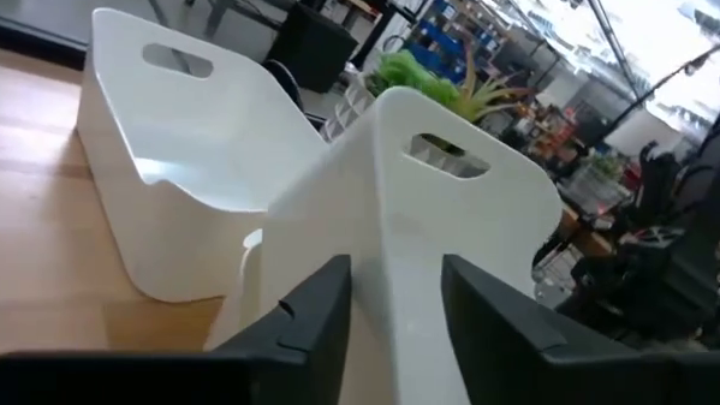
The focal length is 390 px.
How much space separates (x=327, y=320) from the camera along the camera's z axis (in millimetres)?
68

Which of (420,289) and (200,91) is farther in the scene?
(200,91)

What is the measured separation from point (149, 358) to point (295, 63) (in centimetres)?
311.8

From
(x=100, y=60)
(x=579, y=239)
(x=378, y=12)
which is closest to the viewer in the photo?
(x=100, y=60)

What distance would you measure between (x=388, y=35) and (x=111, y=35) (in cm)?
386.3

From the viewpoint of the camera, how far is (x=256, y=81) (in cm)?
35.4

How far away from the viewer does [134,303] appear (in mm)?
213

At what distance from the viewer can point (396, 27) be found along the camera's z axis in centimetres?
379.0

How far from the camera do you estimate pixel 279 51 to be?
295.9 centimetres

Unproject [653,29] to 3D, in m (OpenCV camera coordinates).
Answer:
(3.014, -1.778, 3.921)

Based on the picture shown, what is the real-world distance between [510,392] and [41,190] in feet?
0.916

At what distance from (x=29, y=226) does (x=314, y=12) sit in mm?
2967

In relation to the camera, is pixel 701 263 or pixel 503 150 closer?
pixel 503 150

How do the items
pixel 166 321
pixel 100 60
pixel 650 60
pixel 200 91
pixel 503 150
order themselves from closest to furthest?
pixel 503 150
pixel 166 321
pixel 100 60
pixel 200 91
pixel 650 60

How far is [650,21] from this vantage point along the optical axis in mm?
3917

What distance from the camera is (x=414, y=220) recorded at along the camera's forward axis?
0.611ft

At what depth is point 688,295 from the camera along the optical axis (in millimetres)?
342

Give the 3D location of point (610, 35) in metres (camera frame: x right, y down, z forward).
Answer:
(2.704, -1.807, 4.138)

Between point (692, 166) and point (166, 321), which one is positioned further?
point (692, 166)

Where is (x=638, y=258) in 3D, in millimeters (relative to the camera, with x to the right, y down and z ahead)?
(269, 55, 367)

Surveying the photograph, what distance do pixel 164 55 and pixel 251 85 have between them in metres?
0.073

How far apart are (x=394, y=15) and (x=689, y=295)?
3.762 m

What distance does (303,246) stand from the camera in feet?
0.439
